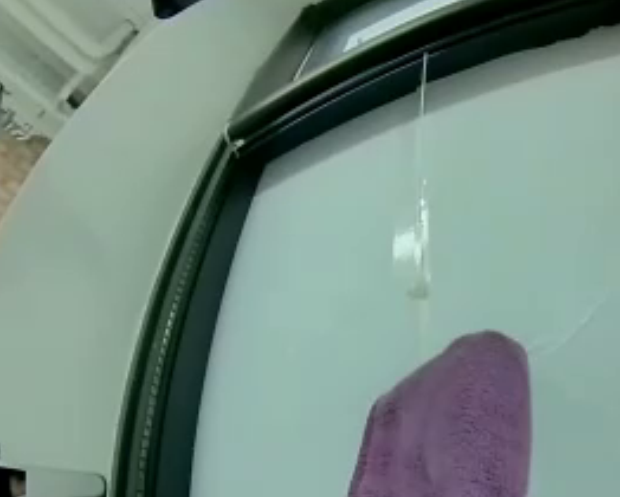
Is point (566, 308) in front of the cloth, as seen from the camera? (yes/no)
If something is missing from the image, reply 'None'.
no
I'd like the distance from the camera to point (379, 353). (Unit: centimetres)
39.6 centimetres
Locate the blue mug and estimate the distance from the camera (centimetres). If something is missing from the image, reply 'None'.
None
